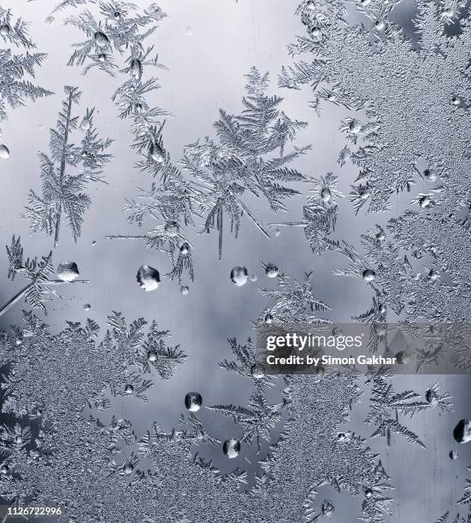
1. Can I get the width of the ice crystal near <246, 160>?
Edge to edge, the ice crystal near <246, 160> spans 1.7 cm.
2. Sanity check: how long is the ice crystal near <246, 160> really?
In real life, the ice crystal near <246, 160> is about 2.9 cm long.
